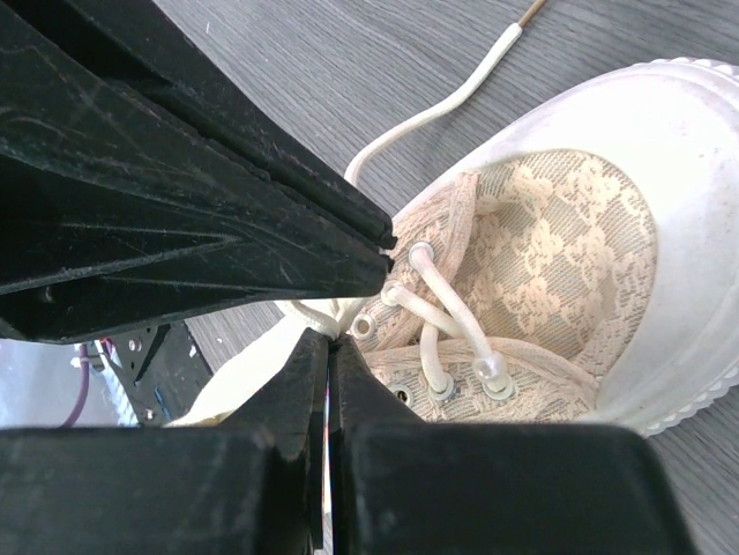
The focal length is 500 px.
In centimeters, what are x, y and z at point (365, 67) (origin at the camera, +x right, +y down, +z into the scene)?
(-0.2, -10.0, 24.0)

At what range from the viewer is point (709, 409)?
6.00 inches

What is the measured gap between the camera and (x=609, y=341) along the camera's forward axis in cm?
12.5

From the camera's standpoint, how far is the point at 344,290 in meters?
0.113

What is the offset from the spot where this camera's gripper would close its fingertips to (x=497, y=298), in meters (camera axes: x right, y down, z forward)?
(0.052, -0.013, 0.012)

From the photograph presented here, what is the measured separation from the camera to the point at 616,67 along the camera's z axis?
0.170 m

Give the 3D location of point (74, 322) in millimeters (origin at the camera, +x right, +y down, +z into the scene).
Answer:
(-63, 10, 103)

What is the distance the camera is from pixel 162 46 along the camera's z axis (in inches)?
3.08

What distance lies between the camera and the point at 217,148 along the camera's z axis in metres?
0.081

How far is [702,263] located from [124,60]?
4.68 inches

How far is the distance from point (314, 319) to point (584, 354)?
0.073 m

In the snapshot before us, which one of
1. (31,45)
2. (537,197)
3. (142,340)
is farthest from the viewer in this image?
(142,340)

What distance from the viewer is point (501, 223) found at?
15.6 cm

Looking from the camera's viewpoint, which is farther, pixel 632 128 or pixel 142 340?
pixel 142 340

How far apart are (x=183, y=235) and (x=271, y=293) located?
0.027 m

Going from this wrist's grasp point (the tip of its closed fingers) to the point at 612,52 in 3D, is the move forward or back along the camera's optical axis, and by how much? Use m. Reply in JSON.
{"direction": "forward", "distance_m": 0.022}

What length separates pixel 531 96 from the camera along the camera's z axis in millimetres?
188

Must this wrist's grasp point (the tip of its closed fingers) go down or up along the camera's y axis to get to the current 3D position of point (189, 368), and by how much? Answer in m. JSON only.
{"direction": "down", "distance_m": 0.043}

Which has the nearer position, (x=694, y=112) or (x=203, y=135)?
(x=203, y=135)

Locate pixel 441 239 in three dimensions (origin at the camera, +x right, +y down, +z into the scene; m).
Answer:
(0.022, -0.011, 0.154)

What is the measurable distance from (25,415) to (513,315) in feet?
2.145

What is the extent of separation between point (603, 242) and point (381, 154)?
0.125 metres

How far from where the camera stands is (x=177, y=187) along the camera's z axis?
74 millimetres

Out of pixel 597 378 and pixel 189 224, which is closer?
pixel 189 224

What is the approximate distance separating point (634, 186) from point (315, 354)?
3.32 inches

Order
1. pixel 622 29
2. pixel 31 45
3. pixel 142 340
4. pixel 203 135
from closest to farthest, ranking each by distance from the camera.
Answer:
pixel 31 45, pixel 203 135, pixel 622 29, pixel 142 340

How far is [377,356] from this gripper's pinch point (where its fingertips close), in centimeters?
2.0
